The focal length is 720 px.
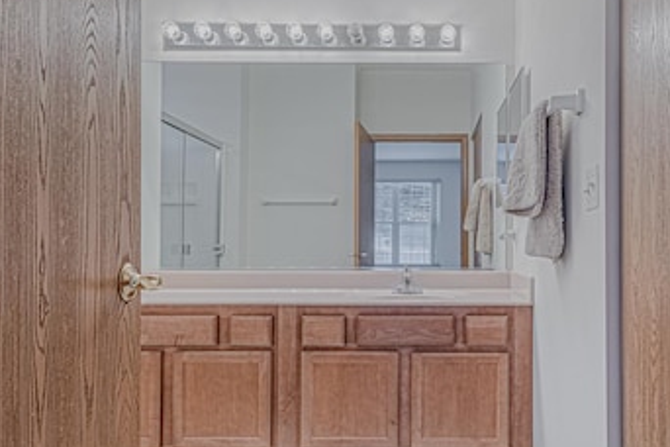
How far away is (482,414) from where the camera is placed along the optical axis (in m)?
2.86

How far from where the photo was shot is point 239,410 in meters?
2.98

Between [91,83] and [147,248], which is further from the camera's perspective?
[147,248]

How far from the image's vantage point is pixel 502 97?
11.2 feet

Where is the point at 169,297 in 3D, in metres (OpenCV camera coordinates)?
(-0.68, 0.31, 3.11)

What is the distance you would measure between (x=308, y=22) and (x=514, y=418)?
2.07m

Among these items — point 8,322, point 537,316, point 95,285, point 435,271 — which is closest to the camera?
point 8,322

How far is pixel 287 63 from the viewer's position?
359 cm

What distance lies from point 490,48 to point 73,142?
9.02 feet

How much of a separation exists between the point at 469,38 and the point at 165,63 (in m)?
1.47

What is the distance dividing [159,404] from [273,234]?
0.95 metres

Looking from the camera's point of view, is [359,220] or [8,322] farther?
[359,220]

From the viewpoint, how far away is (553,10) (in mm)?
2366

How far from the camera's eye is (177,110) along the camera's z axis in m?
3.63

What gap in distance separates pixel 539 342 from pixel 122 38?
6.38 ft

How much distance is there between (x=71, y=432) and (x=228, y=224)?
252 centimetres

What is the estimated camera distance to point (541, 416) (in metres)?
2.60

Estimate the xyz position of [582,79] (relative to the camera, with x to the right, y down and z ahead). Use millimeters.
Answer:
(662, -385, 1886)

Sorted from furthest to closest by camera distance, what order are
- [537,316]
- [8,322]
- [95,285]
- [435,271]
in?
[435,271]
[537,316]
[95,285]
[8,322]

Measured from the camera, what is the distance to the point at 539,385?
2.66m

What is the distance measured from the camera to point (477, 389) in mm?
2878

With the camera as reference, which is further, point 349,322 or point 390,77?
point 390,77

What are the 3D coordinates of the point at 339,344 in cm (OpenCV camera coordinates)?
(3, 49, 296)
